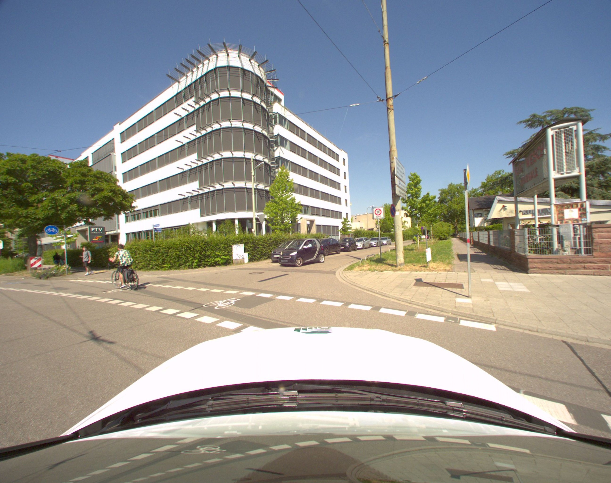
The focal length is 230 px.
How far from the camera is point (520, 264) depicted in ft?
25.5

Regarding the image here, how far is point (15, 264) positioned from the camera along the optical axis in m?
20.1

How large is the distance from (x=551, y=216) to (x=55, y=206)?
24938mm

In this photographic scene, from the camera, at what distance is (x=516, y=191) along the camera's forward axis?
1051cm

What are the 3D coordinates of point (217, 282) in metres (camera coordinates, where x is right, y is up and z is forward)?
(-3.40, -1.53, 8.43)

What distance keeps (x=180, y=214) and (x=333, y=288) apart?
26548 mm

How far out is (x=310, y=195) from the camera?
38784 millimetres

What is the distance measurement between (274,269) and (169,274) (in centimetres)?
543

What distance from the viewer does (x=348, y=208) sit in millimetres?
53115

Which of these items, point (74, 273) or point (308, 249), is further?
point (74, 273)

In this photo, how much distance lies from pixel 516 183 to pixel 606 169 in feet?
167

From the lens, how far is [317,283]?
7.24 meters

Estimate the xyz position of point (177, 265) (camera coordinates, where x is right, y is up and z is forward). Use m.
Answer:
(-8.40, -1.57, 14.47)

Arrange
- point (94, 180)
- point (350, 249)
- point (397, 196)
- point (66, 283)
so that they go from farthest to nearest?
point (350, 249), point (94, 180), point (66, 283), point (397, 196)

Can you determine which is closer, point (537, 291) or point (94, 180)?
point (537, 291)

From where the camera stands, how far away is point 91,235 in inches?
1461

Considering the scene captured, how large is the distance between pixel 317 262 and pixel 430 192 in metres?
10.5

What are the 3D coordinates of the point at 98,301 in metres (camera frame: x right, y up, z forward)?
(-5.90, -1.68, 6.38)

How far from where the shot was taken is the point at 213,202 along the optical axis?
78.9 feet

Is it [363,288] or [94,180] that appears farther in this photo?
[94,180]

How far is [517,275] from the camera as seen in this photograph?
6.59m

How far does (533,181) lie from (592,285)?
4.71 metres

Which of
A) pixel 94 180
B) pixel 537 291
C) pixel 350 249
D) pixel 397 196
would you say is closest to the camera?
pixel 537 291
